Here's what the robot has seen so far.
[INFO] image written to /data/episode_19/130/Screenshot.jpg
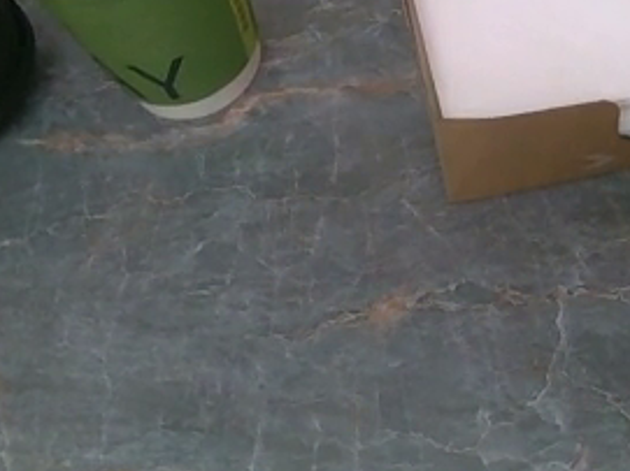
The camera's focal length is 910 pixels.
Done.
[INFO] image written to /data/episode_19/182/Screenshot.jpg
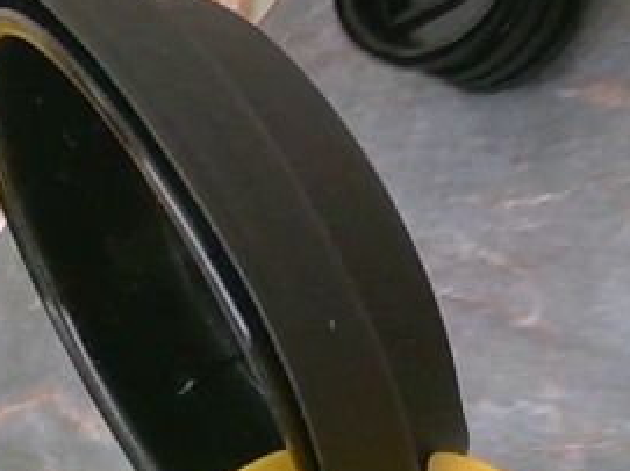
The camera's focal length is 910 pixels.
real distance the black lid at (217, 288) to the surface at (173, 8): 0.04 meters.
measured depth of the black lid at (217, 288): 0.08 meters.
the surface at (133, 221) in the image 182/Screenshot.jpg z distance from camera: 0.17 meters.
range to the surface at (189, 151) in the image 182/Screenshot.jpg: 0.08 meters.
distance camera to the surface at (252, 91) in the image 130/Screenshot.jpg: 0.39 meters.
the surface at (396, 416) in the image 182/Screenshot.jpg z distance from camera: 0.08 meters.
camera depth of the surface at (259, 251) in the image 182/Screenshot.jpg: 0.08 meters.
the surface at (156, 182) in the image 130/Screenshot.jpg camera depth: 0.38 meters.
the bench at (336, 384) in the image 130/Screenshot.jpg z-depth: 0.33 meters.
